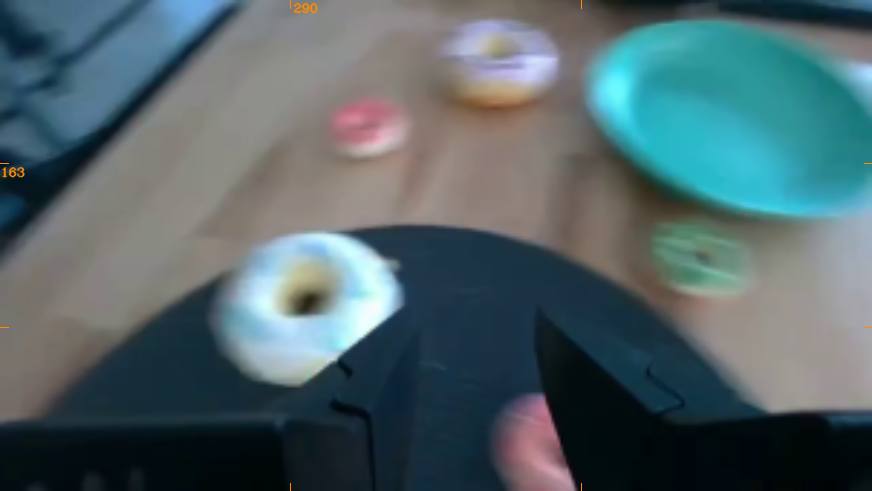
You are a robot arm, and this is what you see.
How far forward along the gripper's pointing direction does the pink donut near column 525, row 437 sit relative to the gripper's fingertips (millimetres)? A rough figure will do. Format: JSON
{"answer_mm": 39}
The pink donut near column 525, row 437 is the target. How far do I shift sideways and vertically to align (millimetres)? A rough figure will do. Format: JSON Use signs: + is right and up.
{"right_mm": 22, "up_mm": -74}
